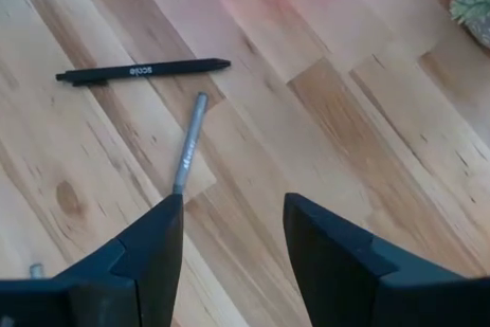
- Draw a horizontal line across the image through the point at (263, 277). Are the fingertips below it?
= no
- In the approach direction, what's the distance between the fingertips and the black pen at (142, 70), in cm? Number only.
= 18.8
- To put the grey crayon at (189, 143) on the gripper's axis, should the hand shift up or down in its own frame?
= down
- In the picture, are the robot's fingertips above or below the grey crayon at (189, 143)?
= below
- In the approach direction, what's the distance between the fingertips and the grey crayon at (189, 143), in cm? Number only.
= 16.1
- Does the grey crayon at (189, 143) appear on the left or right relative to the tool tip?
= left
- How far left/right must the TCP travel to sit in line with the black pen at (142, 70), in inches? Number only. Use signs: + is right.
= -2.5
